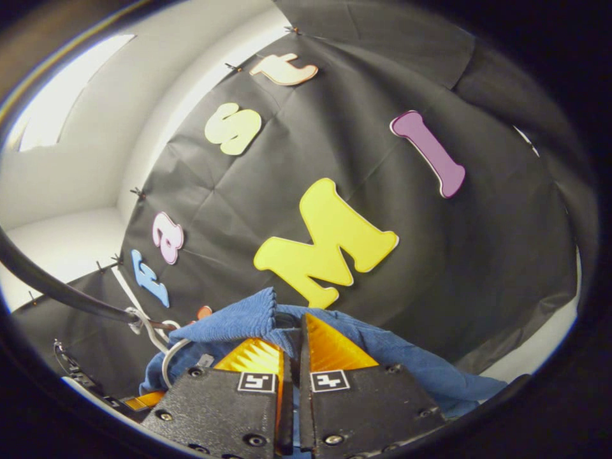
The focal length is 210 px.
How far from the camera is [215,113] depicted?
2.044 ft

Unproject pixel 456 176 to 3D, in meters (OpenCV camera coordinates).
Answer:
(0.432, -0.174, 0.448)

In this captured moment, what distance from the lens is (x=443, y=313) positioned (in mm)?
489

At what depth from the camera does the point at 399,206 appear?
1.620 feet

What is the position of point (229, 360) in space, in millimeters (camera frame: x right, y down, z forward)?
(-38, 76, 78)

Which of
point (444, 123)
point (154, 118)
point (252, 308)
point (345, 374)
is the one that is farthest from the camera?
point (154, 118)

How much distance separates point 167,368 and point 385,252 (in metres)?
0.54

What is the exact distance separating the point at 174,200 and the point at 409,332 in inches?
39.50

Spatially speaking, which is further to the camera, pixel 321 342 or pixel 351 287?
pixel 351 287

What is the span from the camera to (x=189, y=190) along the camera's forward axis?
25.81 inches

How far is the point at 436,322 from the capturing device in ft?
1.63

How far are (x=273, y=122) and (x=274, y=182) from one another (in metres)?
0.24

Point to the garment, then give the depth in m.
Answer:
(241, 315), 0.125 m

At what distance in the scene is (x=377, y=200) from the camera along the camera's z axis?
1.661 ft

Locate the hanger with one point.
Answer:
(169, 357)

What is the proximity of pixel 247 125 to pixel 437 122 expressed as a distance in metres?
0.62

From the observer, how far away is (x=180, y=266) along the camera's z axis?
2.232 feet

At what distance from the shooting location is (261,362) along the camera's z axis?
79 millimetres

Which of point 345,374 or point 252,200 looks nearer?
point 345,374
